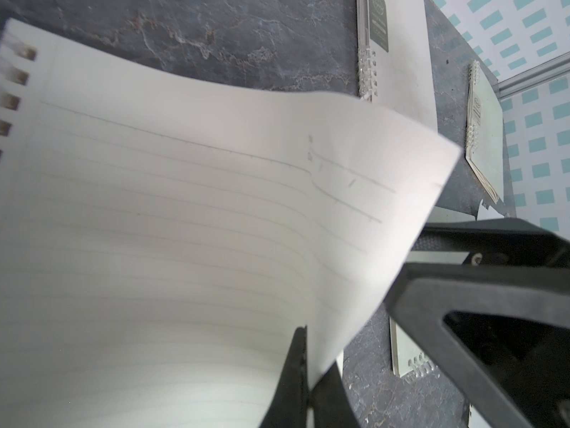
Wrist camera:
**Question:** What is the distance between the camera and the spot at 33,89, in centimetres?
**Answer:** 10.5cm.

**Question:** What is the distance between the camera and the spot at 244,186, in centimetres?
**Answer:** 14.4cm.

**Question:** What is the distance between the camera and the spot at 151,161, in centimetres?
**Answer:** 12.2cm.

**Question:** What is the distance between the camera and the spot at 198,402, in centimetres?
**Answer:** 12.5cm.

